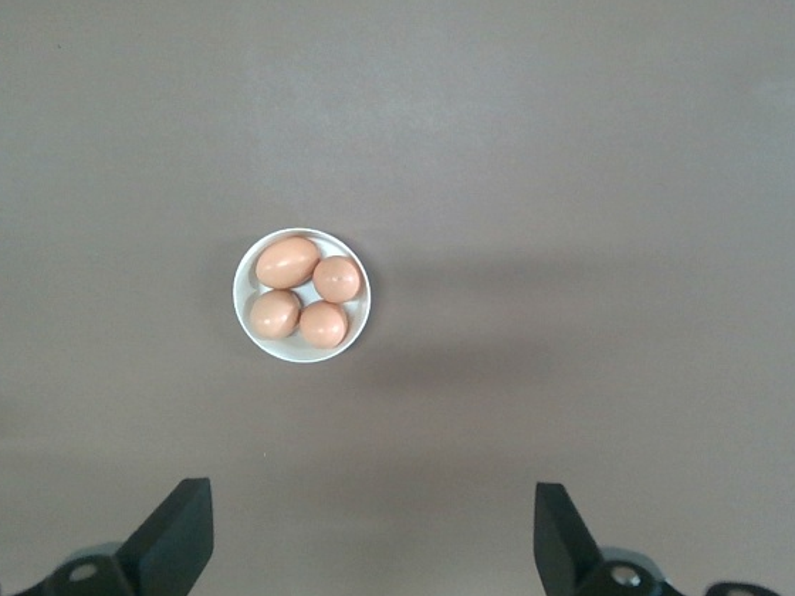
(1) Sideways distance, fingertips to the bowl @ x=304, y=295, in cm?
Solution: 8.7 centimetres to the left
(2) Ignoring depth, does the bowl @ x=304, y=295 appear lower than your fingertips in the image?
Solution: no
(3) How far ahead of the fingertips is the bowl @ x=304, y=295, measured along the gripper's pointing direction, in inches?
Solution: roughly 13.5 inches
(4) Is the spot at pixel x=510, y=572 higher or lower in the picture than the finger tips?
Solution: lower
